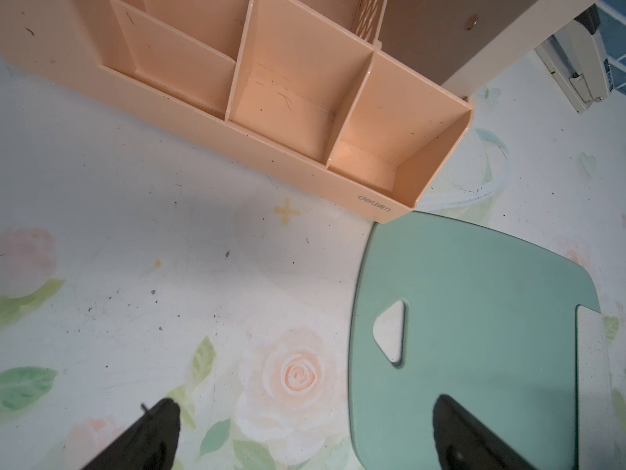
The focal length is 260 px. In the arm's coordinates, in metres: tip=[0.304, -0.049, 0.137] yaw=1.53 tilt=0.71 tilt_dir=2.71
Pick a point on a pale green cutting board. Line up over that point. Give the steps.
Pale green cutting board: pixel (491, 294)
Where the gripper would land: (259, 339)
Error right in the image ≈ 0.257 m
Error up in the image ≈ 0.033 m
Image right, in the arm's axes = (cos(yaw), sin(yaw)) = (cos(1.53), sin(1.53)) = (0.041, 0.999)
Image up, in the arm's axes = (-sin(yaw), cos(yaw)) = (-0.999, 0.041)
Move = error right × image right + error up × image up = 0.257 × (0.041, 0.999) + 0.033 × (-0.999, 0.041) = (-0.022, 0.258) m
Goal = tip + move = (0.304, -0.049) + (-0.022, 0.258) = (0.282, 0.209) m
Distance to move = √((-0.022)² + 0.258²) = 0.259 m
Lined up already (within 0.02 m)? 0.259 ≥ 0.02, so no
